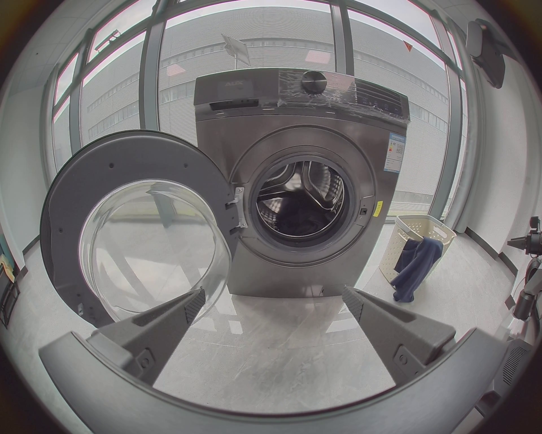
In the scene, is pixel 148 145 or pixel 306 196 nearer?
pixel 148 145

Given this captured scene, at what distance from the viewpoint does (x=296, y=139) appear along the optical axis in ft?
1.105

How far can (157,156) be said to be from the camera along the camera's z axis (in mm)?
196

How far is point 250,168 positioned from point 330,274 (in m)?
0.495

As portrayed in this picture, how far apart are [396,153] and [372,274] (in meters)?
0.719

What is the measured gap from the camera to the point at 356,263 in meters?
0.516

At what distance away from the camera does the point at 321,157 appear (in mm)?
349

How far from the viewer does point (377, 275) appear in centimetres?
72.7

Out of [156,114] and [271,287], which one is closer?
[271,287]

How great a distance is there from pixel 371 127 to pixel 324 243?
14.88 inches

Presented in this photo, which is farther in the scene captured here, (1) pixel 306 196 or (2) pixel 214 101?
(1) pixel 306 196

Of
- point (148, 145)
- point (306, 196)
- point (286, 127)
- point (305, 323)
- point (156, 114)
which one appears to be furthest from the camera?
point (156, 114)

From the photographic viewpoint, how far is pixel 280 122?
312 millimetres

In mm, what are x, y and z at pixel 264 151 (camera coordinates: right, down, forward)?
(-15, -165, 355)

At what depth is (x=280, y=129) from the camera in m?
0.322

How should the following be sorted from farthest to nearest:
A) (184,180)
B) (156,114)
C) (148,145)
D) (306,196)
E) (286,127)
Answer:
(156,114)
(306,196)
(286,127)
(184,180)
(148,145)

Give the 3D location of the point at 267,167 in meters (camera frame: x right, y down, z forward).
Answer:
(-0.010, -0.127, 0.371)

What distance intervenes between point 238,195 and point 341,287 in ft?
1.950

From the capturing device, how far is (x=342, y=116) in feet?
0.954

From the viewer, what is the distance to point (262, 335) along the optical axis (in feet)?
1.603

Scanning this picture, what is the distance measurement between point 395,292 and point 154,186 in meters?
1.011

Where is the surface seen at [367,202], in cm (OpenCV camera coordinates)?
(29.7, -4.2, 40.4)

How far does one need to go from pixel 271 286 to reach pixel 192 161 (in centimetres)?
55.1
